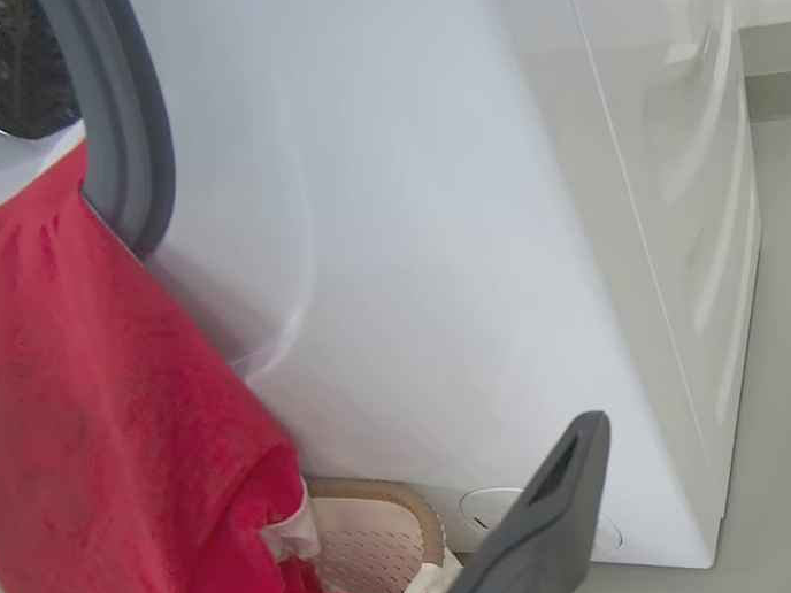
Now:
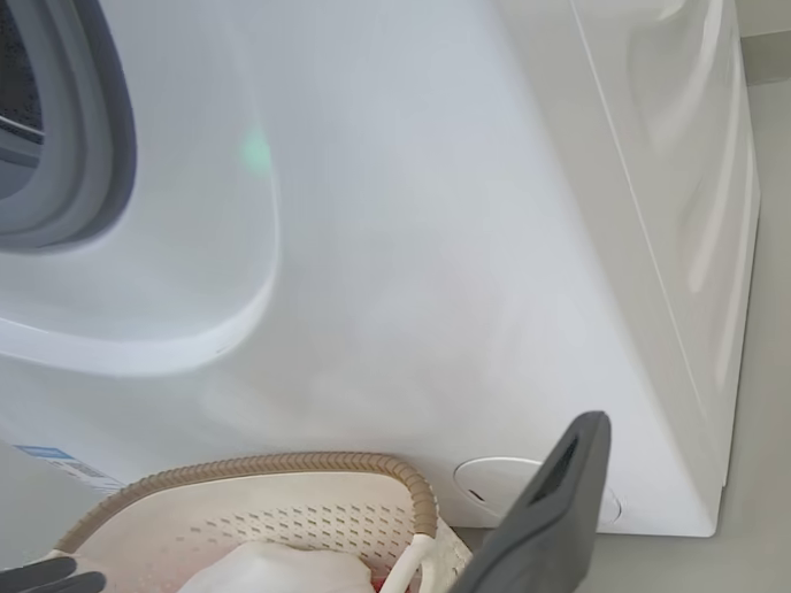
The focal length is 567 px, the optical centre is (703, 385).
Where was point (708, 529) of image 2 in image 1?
[706, 560]
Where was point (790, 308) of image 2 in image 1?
[789, 341]
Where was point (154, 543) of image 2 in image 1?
hidden
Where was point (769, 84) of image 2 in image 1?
[772, 121]
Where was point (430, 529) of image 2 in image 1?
[437, 558]
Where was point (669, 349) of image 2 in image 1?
[675, 386]
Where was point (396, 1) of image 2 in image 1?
[438, 74]
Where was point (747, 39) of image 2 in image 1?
[751, 78]
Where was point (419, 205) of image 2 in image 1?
[445, 252]
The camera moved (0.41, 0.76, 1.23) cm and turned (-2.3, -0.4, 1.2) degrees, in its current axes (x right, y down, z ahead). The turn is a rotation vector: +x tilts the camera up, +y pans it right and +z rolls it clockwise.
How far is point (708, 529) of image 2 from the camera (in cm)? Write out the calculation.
Same point in image 1: (706, 560)
Lens distortion: small
Without the rotation = (706, 560) rotated by (2.3, 0.4, -1.2) degrees = (713, 535)
Parallax in y = 535 − 529 = 6 px, too small to triangulate
Depth ≈ 40.7 cm
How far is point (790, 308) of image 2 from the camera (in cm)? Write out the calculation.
Same point in image 1: (789, 341)
Lens distortion: small
Without the rotation = (789, 341) rotated by (2.3, 0.4, -1.2) degrees = (792, 316)
Parallax in y = 316 − 308 = 8 px, too small to triangulate
Depth ≈ 59.3 cm
